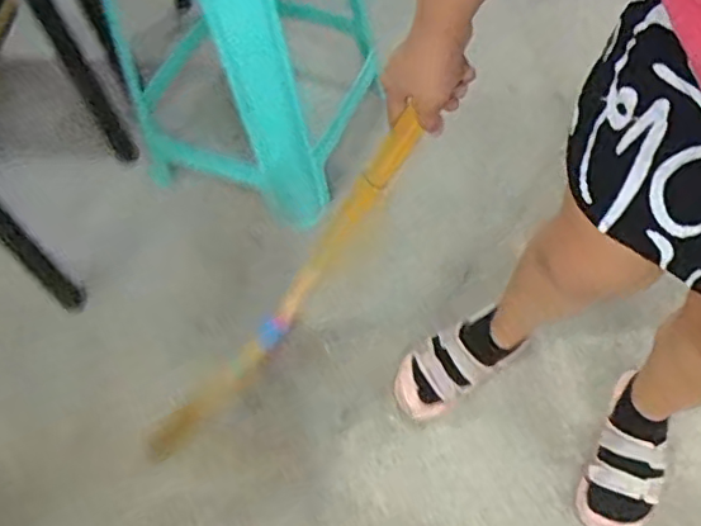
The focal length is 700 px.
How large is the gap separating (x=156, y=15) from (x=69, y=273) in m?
0.595

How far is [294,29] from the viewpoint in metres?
1.418

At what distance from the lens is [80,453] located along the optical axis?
1.230 metres

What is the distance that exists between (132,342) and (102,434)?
0.505 ft

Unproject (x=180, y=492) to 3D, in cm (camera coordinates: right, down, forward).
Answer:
(-24.6, 33.9, 112.1)

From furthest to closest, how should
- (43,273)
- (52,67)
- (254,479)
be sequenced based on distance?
(52,67), (43,273), (254,479)

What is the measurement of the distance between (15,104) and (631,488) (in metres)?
1.370

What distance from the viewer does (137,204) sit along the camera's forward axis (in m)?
1.481

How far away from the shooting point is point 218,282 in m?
1.350

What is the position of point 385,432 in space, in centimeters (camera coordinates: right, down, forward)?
(6.0, 26.8, 114.0)

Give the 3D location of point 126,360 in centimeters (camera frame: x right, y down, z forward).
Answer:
(-37.6, 16.4, 128.8)

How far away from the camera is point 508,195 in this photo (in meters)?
1.329

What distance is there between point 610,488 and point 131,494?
717 millimetres

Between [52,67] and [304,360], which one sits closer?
[304,360]

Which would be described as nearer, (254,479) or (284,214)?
(254,479)

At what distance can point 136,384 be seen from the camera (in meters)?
1.280

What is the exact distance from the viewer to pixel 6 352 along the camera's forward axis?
1250mm

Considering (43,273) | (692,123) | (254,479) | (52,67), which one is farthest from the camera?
(52,67)

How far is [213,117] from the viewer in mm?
1548

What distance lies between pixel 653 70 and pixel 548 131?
2.816 feet

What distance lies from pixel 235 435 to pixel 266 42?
626 mm

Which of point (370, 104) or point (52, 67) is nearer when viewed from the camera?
point (370, 104)

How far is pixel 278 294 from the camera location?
1349 millimetres
